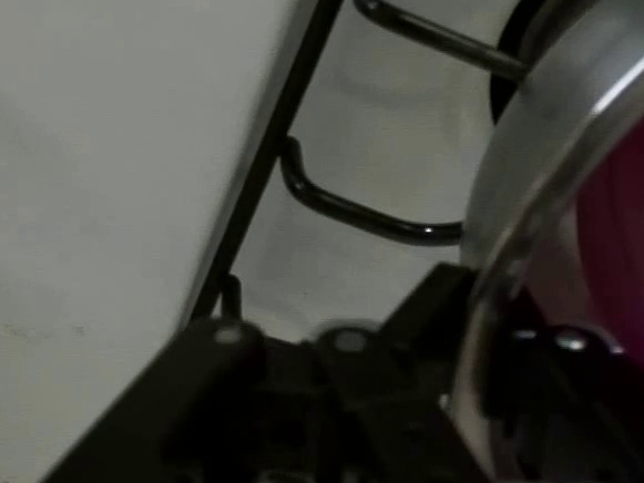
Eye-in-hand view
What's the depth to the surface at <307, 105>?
approximately 26.6 centimeters
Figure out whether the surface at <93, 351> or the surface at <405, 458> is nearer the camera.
the surface at <405, 458>
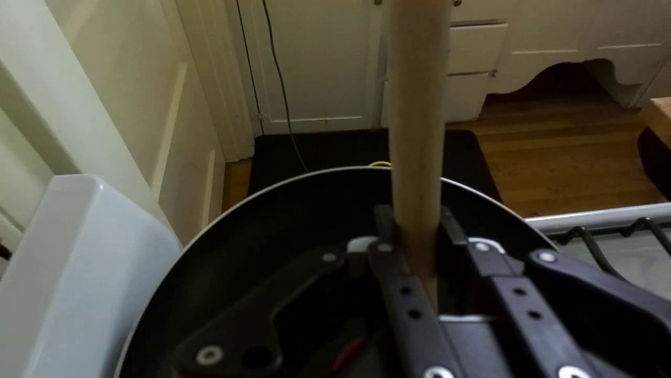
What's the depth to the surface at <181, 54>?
approximately 116.2 centimeters
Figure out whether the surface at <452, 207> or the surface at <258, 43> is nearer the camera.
the surface at <452, 207>
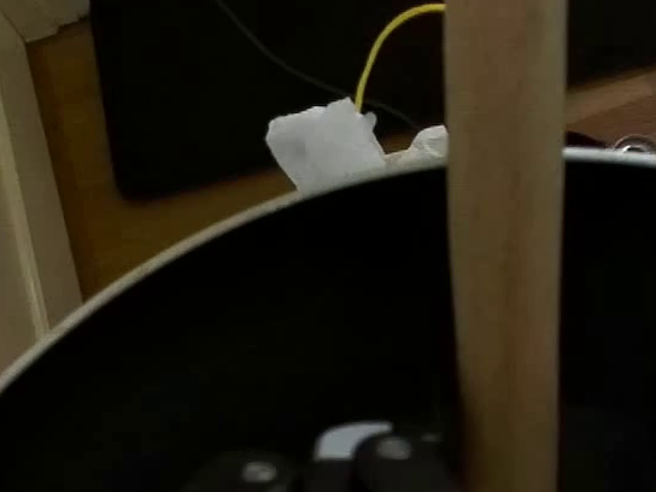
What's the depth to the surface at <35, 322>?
approximately 110.5 centimeters
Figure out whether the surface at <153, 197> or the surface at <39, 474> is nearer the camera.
the surface at <39, 474>
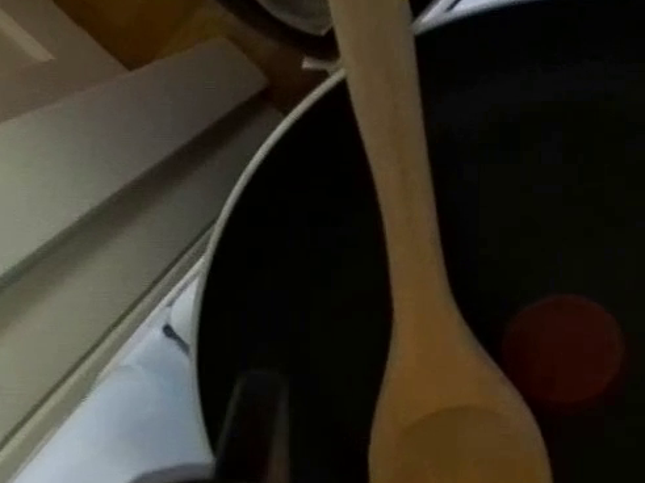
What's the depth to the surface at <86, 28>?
approximately 132.1 centimeters
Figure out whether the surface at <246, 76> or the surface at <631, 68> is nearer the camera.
the surface at <631, 68>
